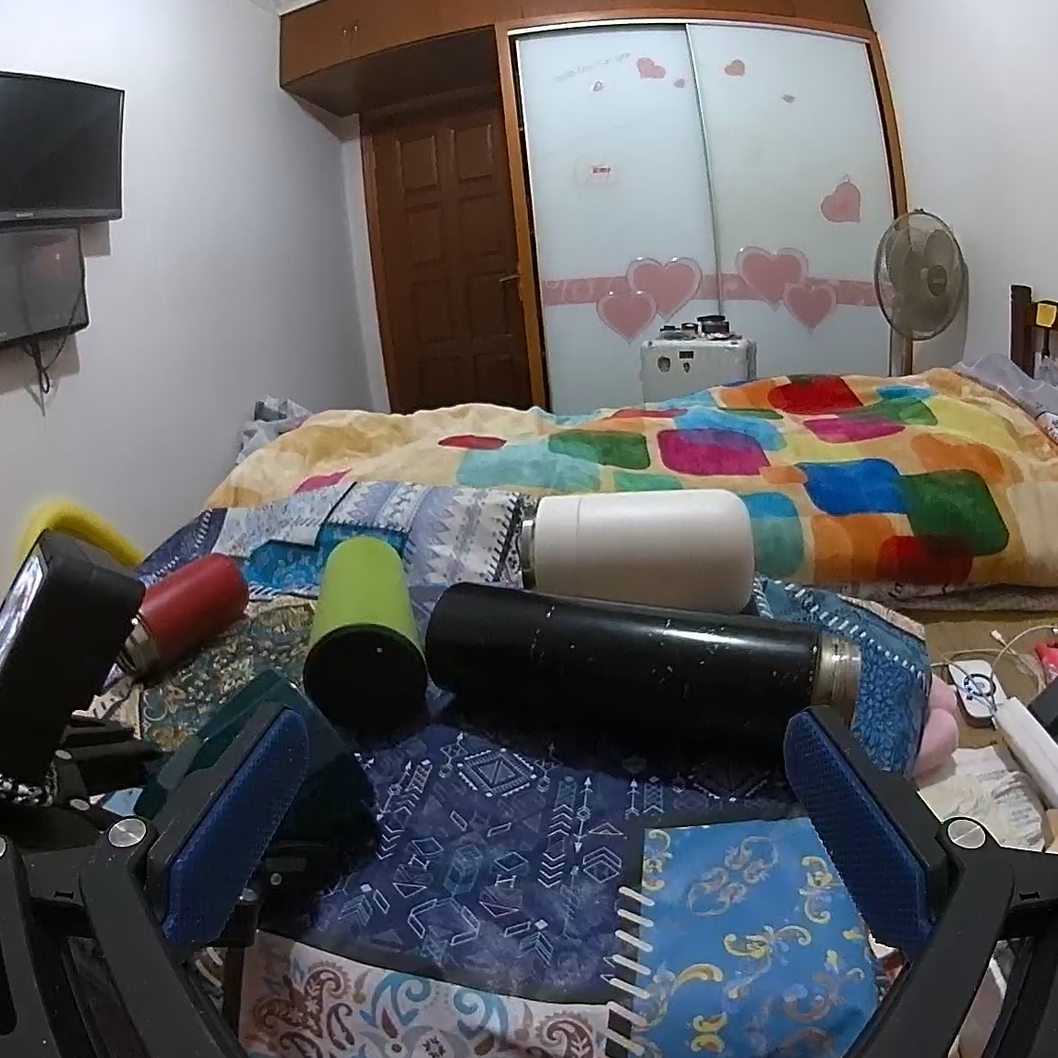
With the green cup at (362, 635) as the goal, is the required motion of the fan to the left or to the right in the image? left
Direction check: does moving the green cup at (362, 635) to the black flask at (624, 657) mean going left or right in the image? right
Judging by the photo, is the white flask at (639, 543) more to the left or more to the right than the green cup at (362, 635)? right
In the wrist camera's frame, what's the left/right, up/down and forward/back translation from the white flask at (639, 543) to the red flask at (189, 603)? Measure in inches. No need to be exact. 13 inches to the left, 2 inches down, 2 inches forward
